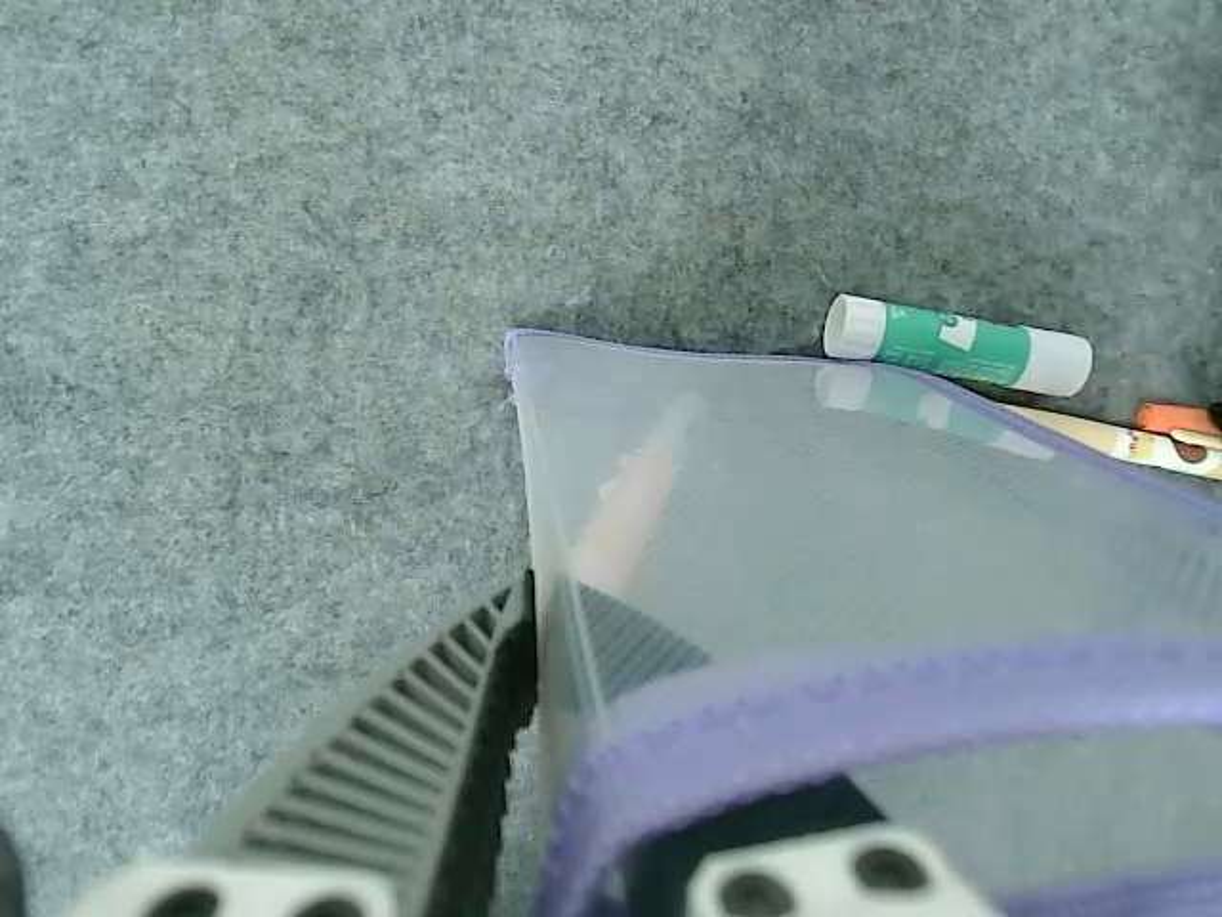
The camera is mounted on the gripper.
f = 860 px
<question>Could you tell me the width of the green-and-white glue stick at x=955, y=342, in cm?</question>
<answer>2.0 centimeters</answer>
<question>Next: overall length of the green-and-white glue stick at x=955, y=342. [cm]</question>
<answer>8.4 centimeters</answer>
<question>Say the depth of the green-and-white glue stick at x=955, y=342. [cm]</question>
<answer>26.9 centimeters</answer>
